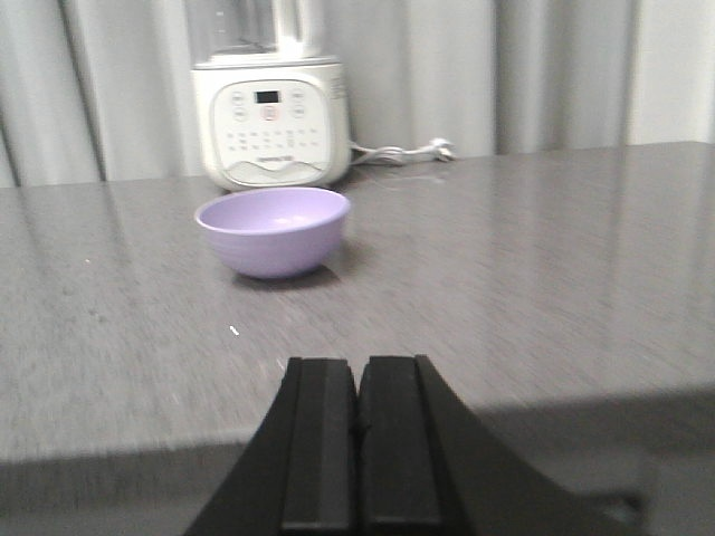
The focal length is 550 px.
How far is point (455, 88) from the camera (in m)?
0.898
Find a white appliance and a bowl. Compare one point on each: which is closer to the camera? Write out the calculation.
White appliance: at (272, 105), depth ≈ 69.0 cm
Bowl: at (272, 233), depth ≈ 43.2 cm
Depths: 43.2 < 69.0
Answer: bowl
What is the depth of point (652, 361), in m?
0.345
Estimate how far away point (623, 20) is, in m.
0.895
